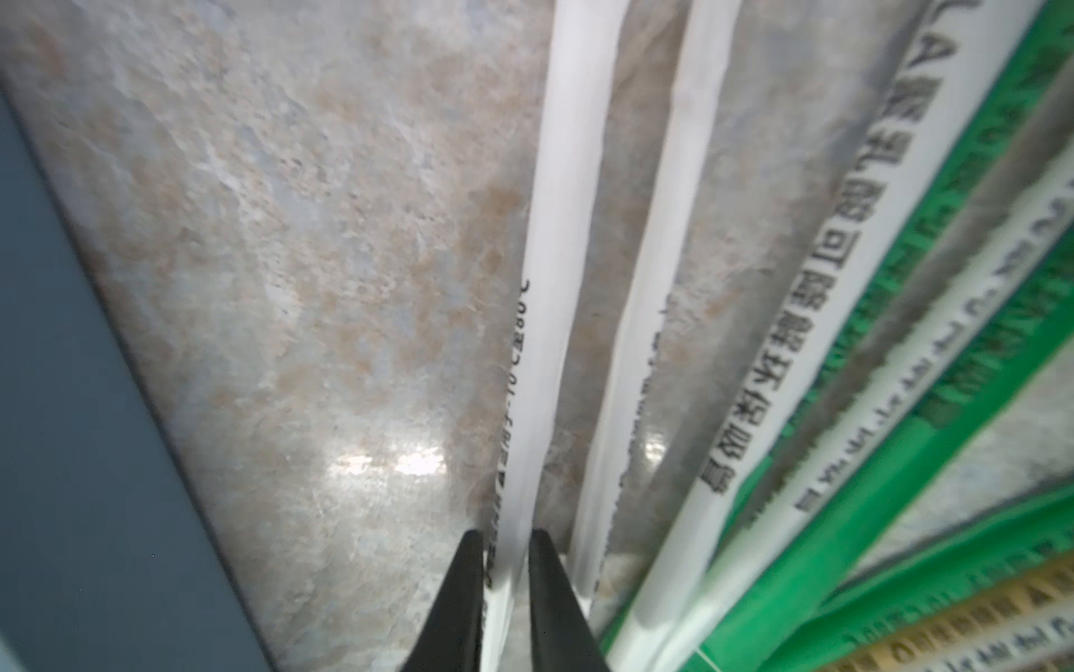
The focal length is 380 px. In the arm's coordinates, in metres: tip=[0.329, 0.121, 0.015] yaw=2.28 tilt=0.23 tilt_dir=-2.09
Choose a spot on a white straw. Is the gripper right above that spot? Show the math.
White straw: at (710, 24)
Spot straight below the gripper: (523, 551)
Error right in the image ≈ 0.032 m
Error up in the image ≈ 0.105 m
Image right, in the arm's axes = (cos(yaw), sin(yaw)) = (cos(2.28), sin(2.28)) = (-0.651, 0.759)
Image up, in the arm's axes = (-sin(yaw), cos(yaw)) = (-0.759, -0.651)
Move = error right * image right + error up * image up = 0.032 * (-0.651, 0.759) + 0.105 * (-0.759, -0.651) = (-0.101, -0.044) m
Goal = tip + move = (0.329, 0.121) + (-0.101, -0.044) = (0.228, 0.077) m
Distance to move = sqrt((-0.101)^2 + (-0.044)^2) = 0.110 m
Lined up (within 0.02 m)? 0.110 >= 0.02, so no
